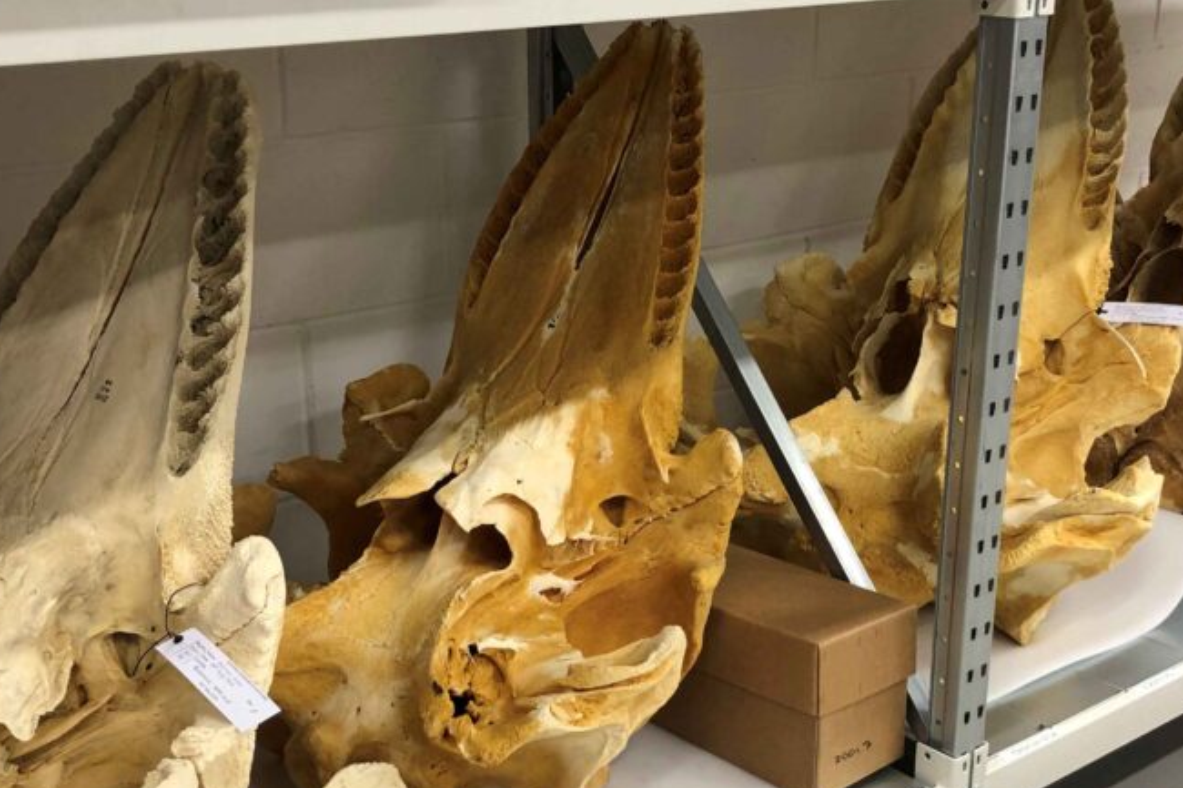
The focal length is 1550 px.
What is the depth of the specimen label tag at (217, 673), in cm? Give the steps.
Opposite edges: (172, 635), (264, 724)
True span ~ 7.9 cm
Span in pixels = sqrt((264 - 172)**2 + (724 - 635)**2) = 128 px
Depth = focal length * true span / span in pixels = 1550 * 7.9 / 128 = 95.7 cm
